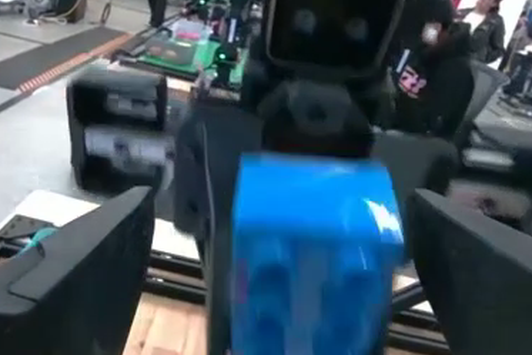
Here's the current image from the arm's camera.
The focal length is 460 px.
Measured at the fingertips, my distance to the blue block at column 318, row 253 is 2 cm.
